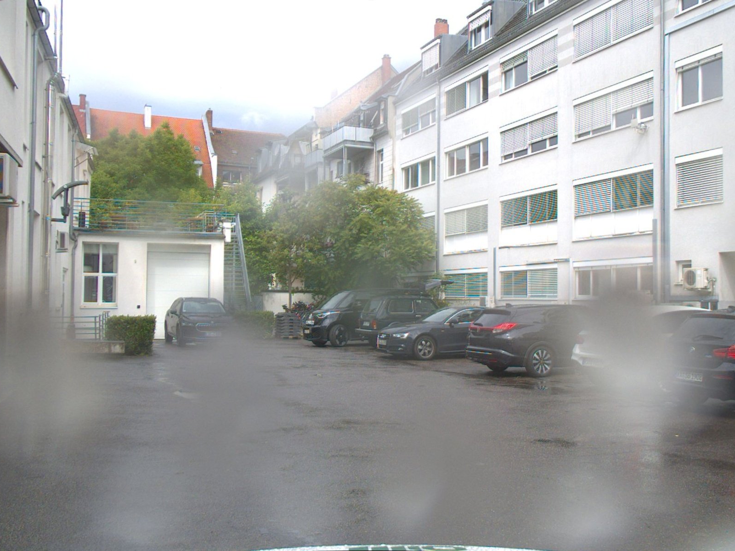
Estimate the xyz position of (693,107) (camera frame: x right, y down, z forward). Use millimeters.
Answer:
(10548, -5197, 23956)

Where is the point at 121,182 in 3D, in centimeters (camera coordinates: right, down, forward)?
(-1882, -683, 5674)

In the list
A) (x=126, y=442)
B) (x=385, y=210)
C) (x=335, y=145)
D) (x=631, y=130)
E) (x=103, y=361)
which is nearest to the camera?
(x=126, y=442)

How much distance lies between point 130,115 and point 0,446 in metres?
72.8

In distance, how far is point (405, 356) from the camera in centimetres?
2055

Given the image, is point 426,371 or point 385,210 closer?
point 426,371

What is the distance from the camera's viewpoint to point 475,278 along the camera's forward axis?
36.3 metres

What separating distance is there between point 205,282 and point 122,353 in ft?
41.4

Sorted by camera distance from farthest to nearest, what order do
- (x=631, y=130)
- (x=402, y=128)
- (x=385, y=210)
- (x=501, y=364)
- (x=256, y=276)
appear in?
1. (x=402, y=128)
2. (x=256, y=276)
3. (x=385, y=210)
4. (x=631, y=130)
5. (x=501, y=364)

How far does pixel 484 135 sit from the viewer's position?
3554 centimetres

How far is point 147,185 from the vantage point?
56.9 m

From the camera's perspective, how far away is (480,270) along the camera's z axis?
3581 centimetres

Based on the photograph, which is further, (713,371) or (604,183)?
(604,183)

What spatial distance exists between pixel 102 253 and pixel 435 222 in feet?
58.8

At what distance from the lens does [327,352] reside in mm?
21539

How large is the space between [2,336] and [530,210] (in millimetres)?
24369

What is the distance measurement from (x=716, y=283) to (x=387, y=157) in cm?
2517

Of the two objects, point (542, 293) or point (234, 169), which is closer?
point (542, 293)

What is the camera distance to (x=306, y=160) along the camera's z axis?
56.3m

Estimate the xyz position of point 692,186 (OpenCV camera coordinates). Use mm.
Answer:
(10569, -2745, 24062)

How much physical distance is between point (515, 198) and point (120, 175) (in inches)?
1370

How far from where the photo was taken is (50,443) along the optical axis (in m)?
7.60

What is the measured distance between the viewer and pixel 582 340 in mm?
13255
